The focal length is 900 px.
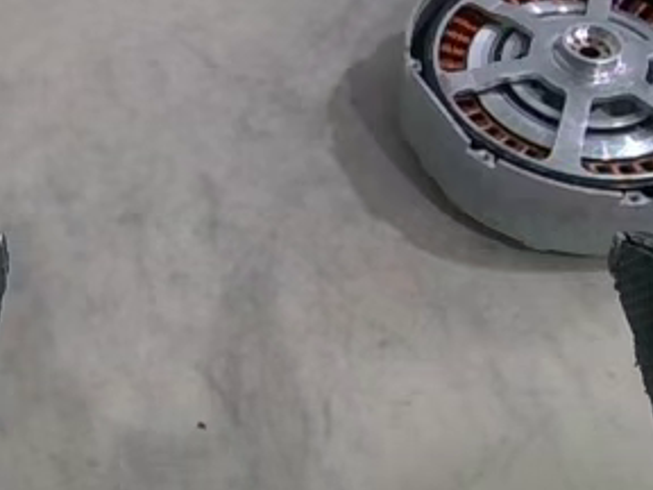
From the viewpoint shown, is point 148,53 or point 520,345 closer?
point 520,345

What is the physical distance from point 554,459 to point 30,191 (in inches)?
5.56

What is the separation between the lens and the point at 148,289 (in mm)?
212

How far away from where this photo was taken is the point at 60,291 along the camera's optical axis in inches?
8.30

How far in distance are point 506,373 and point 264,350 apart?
0.05m

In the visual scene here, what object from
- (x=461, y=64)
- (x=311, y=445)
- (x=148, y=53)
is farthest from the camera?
(x=148, y=53)

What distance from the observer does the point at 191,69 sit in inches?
10.03

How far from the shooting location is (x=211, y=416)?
0.638 ft

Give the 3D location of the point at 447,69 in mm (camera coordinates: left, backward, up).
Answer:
(-30, -222, 43)

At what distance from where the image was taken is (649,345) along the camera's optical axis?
0.339 ft

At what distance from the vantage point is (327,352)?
8.05 inches

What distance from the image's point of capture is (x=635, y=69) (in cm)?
22.2

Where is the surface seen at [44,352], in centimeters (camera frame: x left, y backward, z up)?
(6.5, -20.1, -2.5)

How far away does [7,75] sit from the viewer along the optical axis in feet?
0.83

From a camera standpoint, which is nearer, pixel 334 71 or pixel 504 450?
pixel 504 450

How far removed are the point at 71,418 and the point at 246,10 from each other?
138mm

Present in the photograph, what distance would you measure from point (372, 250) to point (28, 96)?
0.11 m

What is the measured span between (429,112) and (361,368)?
0.06m

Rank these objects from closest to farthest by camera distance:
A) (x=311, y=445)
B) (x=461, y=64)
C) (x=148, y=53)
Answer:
(x=311, y=445) → (x=461, y=64) → (x=148, y=53)

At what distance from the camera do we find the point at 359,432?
0.636 ft

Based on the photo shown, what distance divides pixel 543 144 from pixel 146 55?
11.8 cm

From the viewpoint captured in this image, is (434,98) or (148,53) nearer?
(434,98)

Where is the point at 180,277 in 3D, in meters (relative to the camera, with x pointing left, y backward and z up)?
(0.035, -0.214, -0.008)
